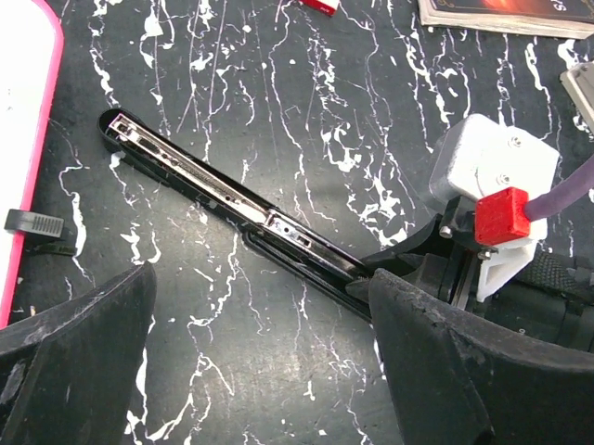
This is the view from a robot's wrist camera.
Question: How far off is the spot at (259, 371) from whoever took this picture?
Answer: About 31 centimetres

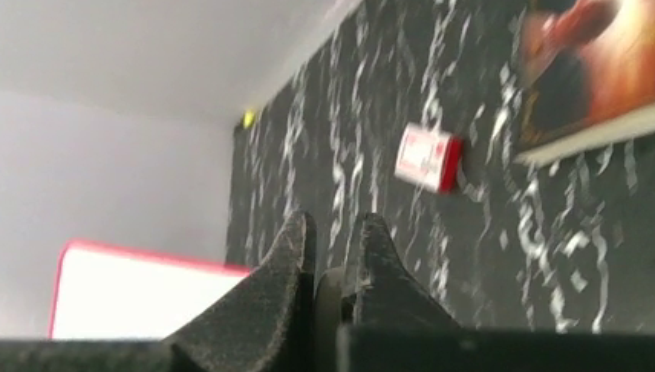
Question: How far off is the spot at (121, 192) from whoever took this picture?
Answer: About 101 centimetres

